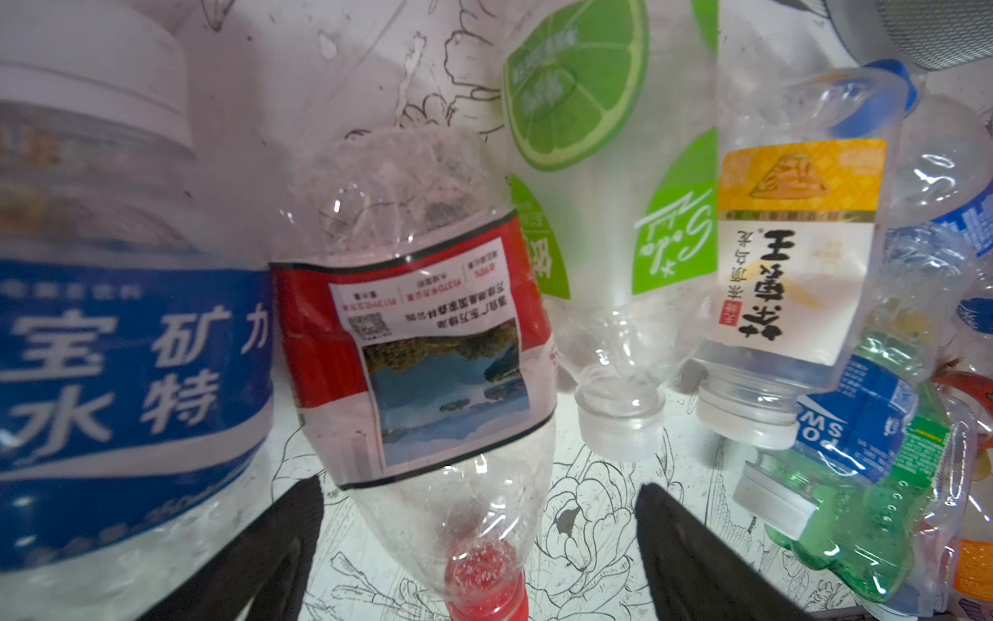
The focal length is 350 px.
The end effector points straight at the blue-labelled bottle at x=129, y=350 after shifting 5.9 centimeters left and 5.5 centimeters up.
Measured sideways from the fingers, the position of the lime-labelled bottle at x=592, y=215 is 3.0 centimeters right.
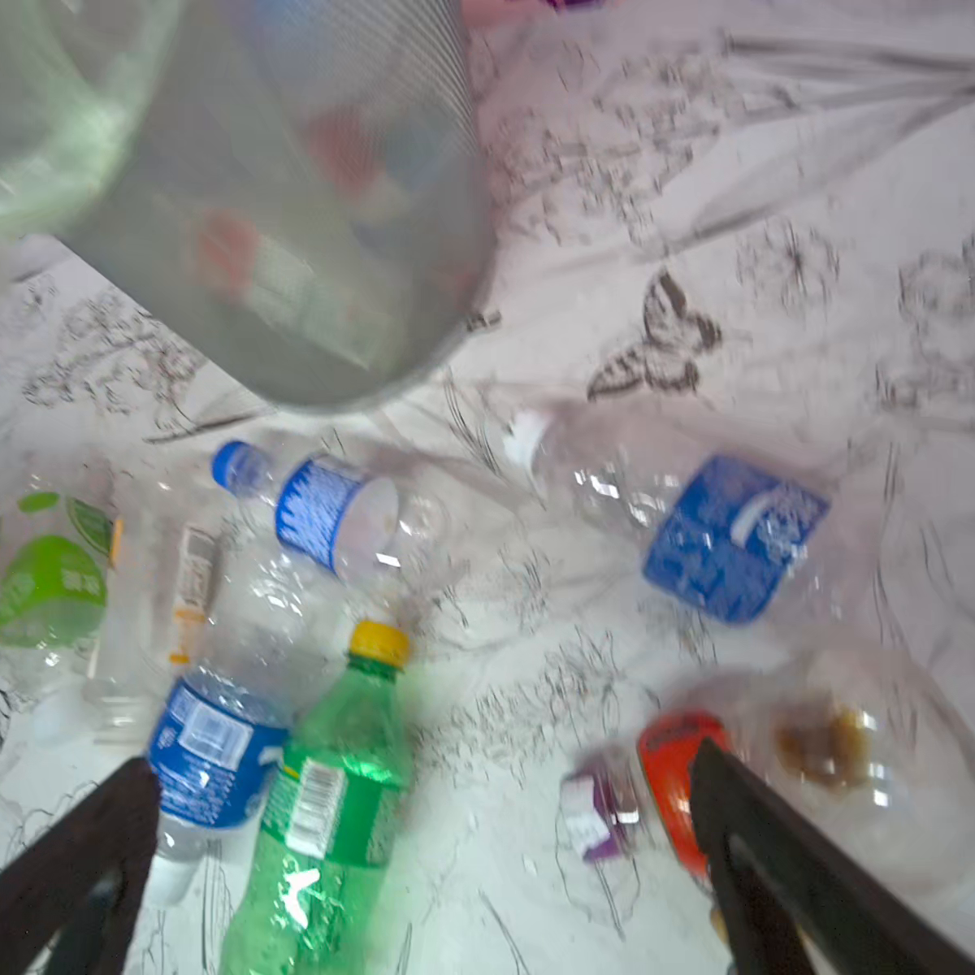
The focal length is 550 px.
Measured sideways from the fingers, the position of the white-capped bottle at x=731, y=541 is 12.2 centimeters right.
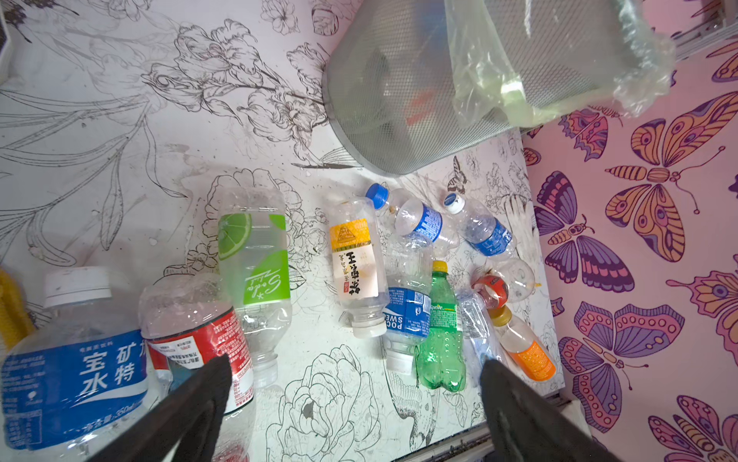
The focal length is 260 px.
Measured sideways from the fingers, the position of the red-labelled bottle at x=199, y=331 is 10.2 centimeters left.
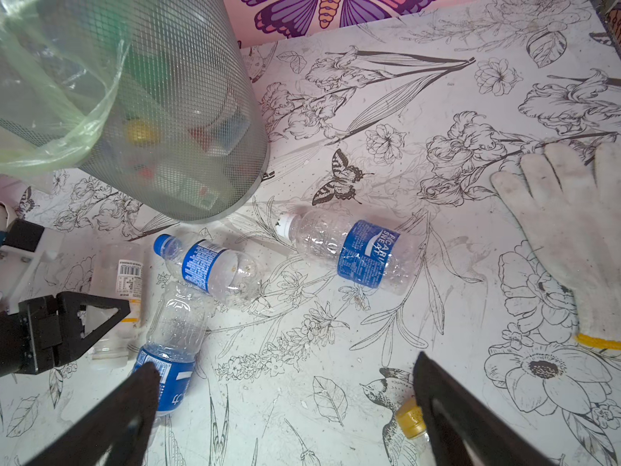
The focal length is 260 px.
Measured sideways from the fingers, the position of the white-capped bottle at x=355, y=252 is 7.1 centimeters right.
